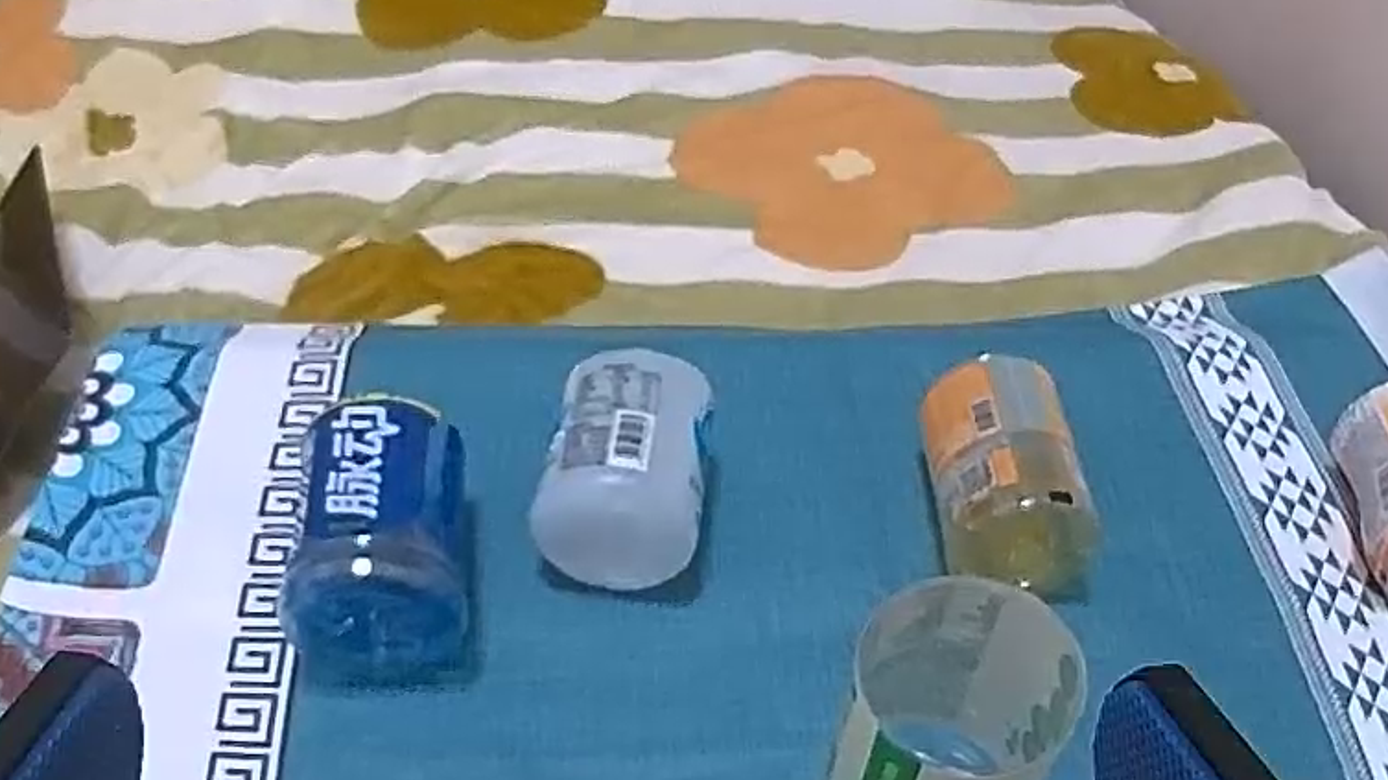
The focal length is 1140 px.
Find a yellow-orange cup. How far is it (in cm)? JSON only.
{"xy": [1007, 472], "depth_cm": 38.8}
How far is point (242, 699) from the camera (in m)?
0.377
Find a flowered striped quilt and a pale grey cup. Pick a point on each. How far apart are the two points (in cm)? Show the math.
Flowered striped quilt: at (446, 98), depth ≈ 102.2 cm
Pale grey cup: at (622, 469), depth ≈ 38.7 cm
Offset across the image ≈ 31.2 cm
Depth offset = 102.2 − 38.7 = 63.5 cm
Total distance = √(offset across the image² + depth offset²) = √(31.2² + 63.5²) = 70.8 cm
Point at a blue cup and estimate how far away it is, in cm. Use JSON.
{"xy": [376, 548], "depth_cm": 35.8}
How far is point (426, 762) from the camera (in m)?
0.363
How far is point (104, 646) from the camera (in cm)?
39.0
